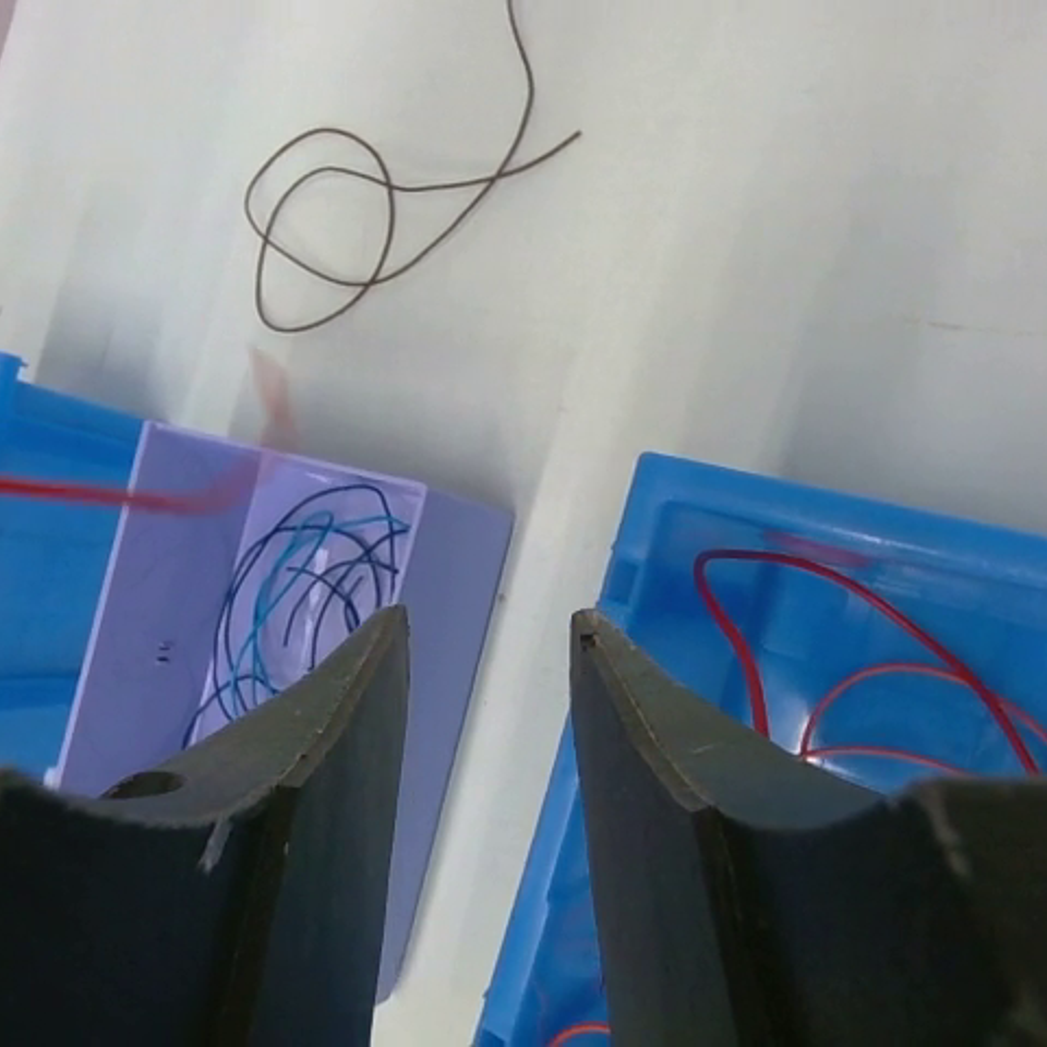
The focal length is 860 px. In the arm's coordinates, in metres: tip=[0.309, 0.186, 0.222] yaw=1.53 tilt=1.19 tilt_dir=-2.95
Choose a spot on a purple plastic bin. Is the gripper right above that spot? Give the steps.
Purple plastic bin: at (147, 675)
Where the gripper would land: (763, 682)
Offset right in the image ≈ -0.291 m
Offset up in the image ≈ 0.012 m
Image right, in the arm's axes = (cos(yaw), sin(yaw)) = (cos(1.53), sin(1.53)) = (0.041, 0.999)
Image up, in the arm's axes = (-sin(yaw), cos(yaw)) = (-0.999, 0.041)
Move = offset right × image right + offset up × image up = -0.291 × (0.041, 0.999) + 0.012 × (-0.999, 0.041) = (-0.024, -0.290) m
New position = tip + move = (0.309, 0.186) + (-0.024, -0.290) = (0.285, -0.104) m
Length of the move = √((-0.024)² + (-0.290)²) = 0.291 m
Lined up (within 0.02 m)? 0.291 ≥ 0.02, so no
